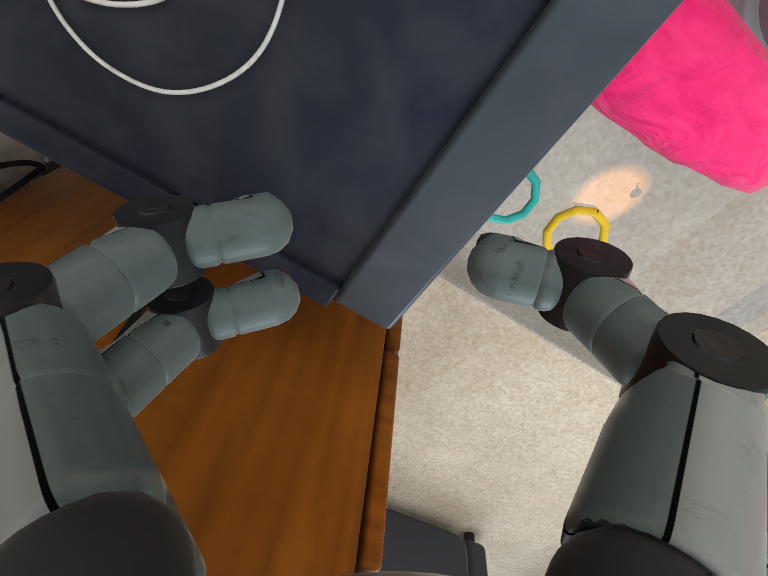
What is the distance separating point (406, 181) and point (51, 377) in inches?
8.12

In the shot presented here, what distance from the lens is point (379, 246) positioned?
25.6 centimetres

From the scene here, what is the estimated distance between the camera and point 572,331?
10.1 centimetres

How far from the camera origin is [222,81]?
213 millimetres

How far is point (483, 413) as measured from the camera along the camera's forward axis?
4.195 feet

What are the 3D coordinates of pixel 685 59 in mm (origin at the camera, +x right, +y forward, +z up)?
(187, 260, 142)

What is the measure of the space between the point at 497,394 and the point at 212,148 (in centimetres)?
114.6

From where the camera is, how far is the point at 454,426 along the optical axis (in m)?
1.33

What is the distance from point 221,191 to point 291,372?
188 millimetres

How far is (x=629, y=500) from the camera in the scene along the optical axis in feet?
0.17

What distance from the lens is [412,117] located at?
217mm

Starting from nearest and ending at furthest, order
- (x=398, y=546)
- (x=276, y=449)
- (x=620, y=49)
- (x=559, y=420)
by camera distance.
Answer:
(x=620, y=49)
(x=276, y=449)
(x=559, y=420)
(x=398, y=546)

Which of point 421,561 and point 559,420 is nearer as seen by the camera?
point 559,420

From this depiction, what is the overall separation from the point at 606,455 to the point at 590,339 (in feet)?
0.12

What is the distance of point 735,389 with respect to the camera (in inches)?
2.73

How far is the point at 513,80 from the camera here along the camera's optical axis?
0.647 feet

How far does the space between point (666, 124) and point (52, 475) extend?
13.96 inches

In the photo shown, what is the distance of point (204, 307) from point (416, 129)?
159mm

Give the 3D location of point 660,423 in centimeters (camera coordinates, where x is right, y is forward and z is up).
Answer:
(4.1, 6.3, -2.0)

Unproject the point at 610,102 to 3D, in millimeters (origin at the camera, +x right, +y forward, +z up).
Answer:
(156, 287, 128)

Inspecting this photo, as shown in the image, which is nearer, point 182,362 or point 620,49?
point 182,362

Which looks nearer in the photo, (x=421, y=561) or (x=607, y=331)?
(x=607, y=331)

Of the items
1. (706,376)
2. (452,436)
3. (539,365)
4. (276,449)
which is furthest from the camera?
(452,436)
